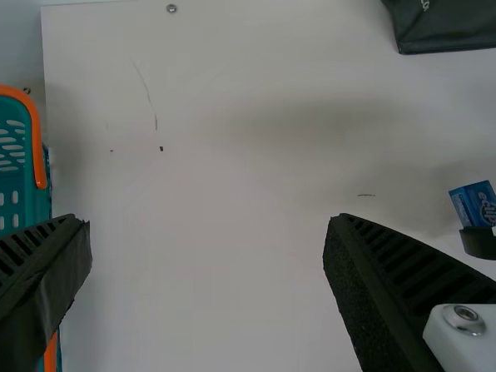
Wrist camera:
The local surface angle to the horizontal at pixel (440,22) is 84 degrees.
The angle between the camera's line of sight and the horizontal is 71 degrees.
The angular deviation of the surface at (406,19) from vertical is 10 degrees.
